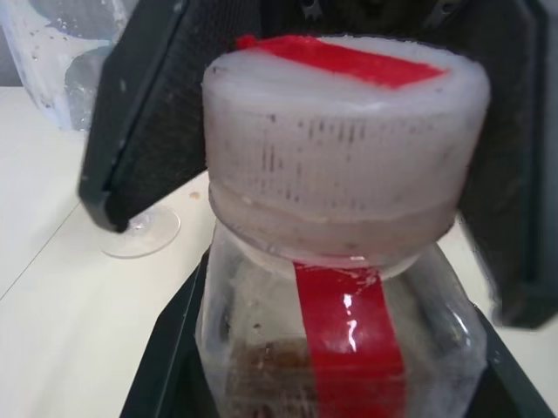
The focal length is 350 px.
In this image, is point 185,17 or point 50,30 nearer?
point 185,17

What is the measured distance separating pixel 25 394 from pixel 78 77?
18.0 centimetres

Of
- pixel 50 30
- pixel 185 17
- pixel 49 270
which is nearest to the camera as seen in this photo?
pixel 185 17

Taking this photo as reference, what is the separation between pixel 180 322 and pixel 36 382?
194 mm

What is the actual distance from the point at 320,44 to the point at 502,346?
6.5cm

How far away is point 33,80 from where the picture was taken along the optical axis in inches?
7.25

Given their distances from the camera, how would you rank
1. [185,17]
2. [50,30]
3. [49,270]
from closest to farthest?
[185,17] < [50,30] < [49,270]

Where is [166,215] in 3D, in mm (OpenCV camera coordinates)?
(-103, 5, 307)

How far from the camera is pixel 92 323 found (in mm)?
224

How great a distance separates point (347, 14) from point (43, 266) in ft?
0.947

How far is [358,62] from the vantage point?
2.30 inches

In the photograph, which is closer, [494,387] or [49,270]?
[494,387]

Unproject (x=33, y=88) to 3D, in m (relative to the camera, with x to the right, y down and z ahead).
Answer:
(-0.136, -0.067, 0.186)

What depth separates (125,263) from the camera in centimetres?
26.6

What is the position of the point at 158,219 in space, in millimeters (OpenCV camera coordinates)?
(-109, 8, 304)

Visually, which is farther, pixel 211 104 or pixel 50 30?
pixel 50 30

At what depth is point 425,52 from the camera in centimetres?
6.2

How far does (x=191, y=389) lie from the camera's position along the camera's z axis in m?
0.061

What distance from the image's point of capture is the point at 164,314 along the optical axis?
0.223ft

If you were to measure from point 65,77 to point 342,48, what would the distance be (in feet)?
0.619

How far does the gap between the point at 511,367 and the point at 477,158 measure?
0.038 meters

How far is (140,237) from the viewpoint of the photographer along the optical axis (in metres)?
0.286

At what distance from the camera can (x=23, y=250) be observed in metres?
0.281
